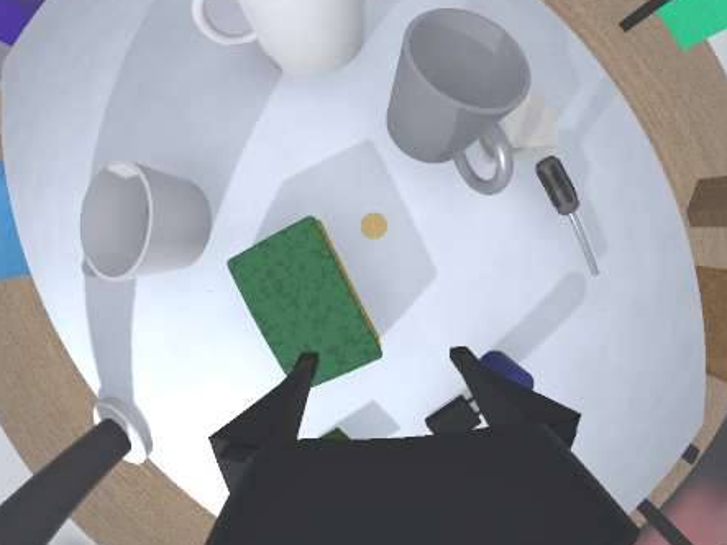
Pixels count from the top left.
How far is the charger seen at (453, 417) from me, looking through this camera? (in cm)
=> roughly 22 centimetres
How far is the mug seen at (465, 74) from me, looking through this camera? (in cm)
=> roughly 16 centimetres
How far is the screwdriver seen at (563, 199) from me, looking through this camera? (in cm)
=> roughly 19 centimetres
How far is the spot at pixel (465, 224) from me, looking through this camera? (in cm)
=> roughly 22 centimetres
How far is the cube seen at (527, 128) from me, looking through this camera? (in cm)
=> roughly 16 centimetres
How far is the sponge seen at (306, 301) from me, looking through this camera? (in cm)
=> roughly 18 centimetres
